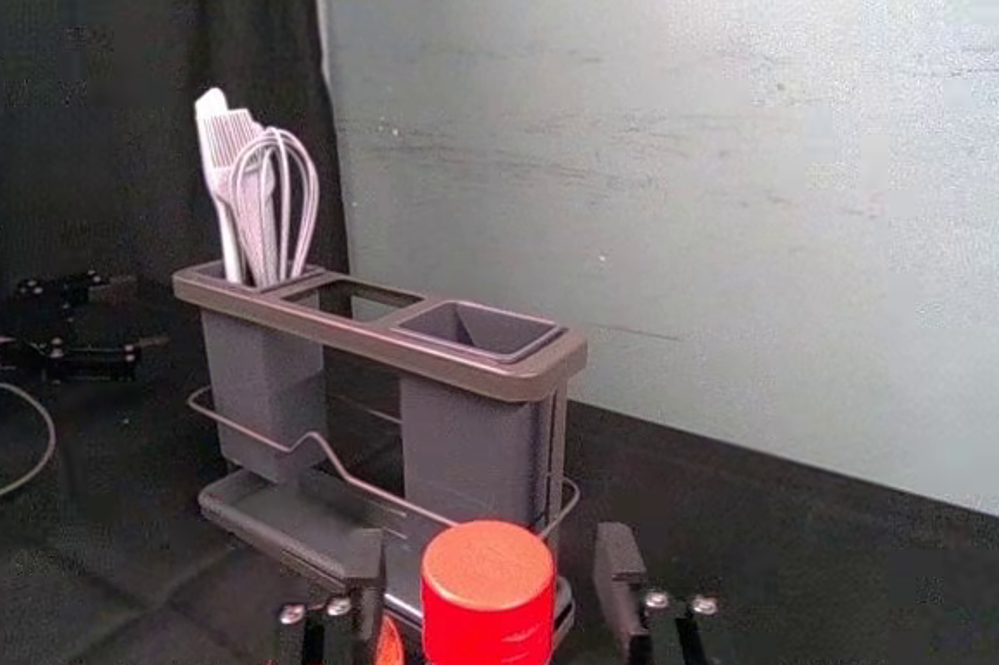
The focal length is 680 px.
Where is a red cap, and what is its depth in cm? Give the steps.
Position in the image: (491, 605)
Endpoints: (420, 605), (555, 605)
Apparent span = 555 - 420 = 135 px
Actual span ≈ 2.9 cm
Distance = focal length · actual span / apparent span = 680 · 2.9 / 135 = 14.6 cm
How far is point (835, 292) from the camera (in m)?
0.71
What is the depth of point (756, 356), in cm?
77.8
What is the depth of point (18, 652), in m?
0.34
